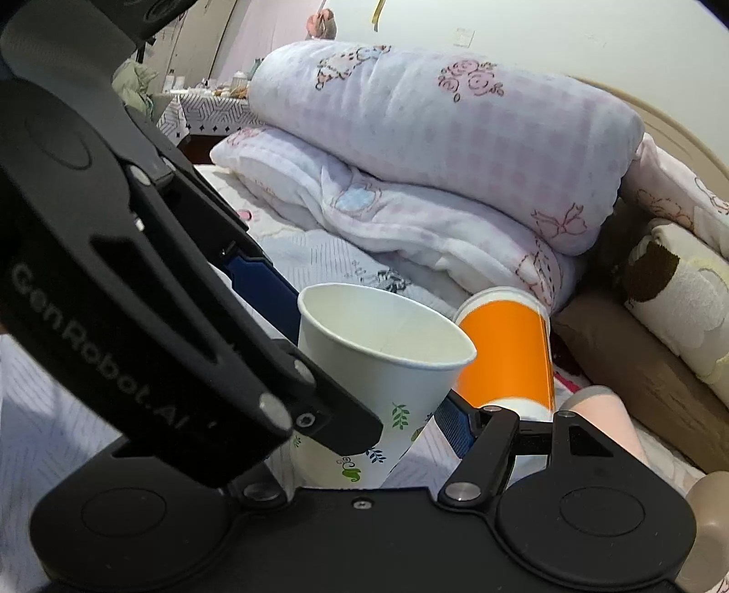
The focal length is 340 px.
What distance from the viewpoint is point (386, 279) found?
0.380 m

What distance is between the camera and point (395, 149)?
390mm

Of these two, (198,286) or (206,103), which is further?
(206,103)

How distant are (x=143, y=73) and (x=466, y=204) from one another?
5.237 ft

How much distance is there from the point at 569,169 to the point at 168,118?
1.139 metres

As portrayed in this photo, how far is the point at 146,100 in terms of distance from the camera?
1049 mm

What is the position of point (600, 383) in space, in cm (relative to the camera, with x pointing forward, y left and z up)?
(37.3, -32.2, -9.0)

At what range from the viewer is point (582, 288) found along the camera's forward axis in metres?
0.427

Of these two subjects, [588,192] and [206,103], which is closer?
[588,192]

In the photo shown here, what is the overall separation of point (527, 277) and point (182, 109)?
1.153 metres

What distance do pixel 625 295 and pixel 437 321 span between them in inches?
15.67

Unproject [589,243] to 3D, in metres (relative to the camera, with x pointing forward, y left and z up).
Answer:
(0.364, -0.296, 0.095)

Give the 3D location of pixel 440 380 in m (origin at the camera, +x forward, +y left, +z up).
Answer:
(0.106, -0.025, -0.020)

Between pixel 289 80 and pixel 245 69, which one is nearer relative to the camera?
pixel 289 80

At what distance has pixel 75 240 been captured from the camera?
0.035 m

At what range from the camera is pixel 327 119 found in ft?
1.409

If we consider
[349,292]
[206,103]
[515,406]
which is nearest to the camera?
[349,292]

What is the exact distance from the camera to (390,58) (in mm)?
371

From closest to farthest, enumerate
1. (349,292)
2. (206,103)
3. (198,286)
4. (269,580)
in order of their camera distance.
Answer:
1. (269,580)
2. (198,286)
3. (349,292)
4. (206,103)

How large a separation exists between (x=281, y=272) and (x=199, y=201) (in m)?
0.217

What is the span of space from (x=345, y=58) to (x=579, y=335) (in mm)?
514

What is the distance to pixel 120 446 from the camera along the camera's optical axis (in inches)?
2.42

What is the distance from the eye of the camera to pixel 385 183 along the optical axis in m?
0.440
